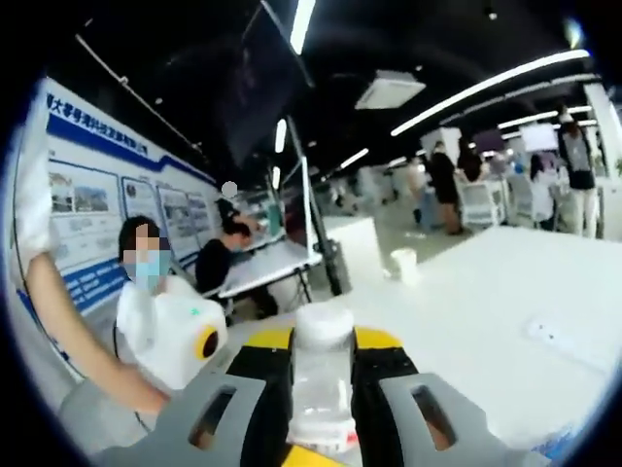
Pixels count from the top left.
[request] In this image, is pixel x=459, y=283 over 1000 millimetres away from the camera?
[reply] no
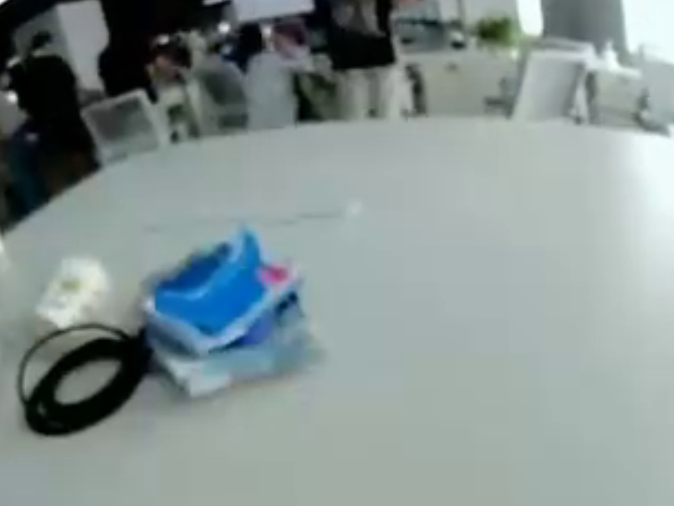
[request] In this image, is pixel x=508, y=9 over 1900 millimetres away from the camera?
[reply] yes
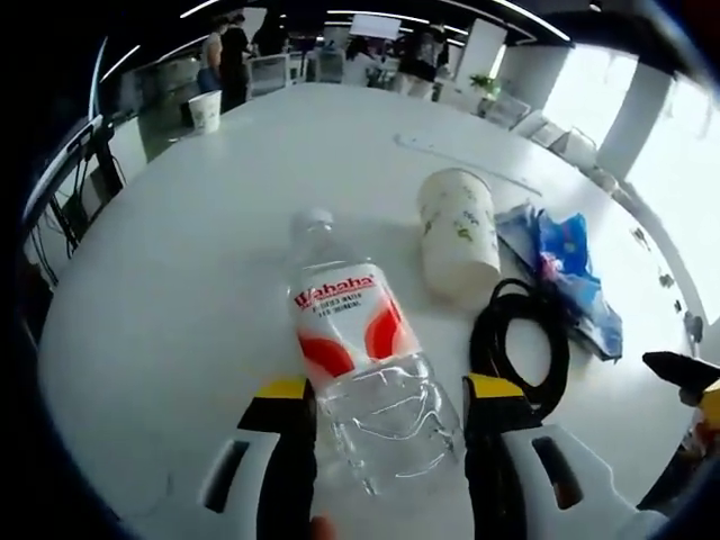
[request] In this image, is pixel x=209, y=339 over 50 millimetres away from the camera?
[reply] yes
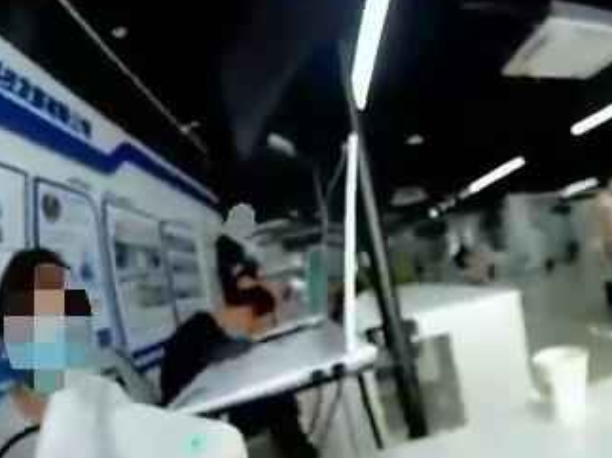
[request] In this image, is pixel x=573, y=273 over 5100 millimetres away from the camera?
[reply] no
